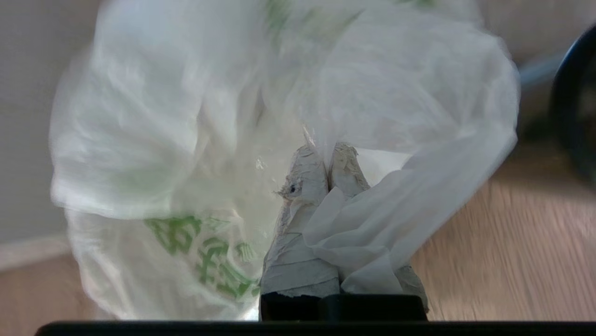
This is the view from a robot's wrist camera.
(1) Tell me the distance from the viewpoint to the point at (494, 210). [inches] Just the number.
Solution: 22.2
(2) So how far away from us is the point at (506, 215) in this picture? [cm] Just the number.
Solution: 55.8
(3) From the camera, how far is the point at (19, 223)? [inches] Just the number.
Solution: 39.8
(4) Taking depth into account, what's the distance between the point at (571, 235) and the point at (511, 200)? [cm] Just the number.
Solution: 10.6
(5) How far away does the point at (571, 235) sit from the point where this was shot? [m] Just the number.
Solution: 0.525
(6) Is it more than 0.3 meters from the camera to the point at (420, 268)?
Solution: yes
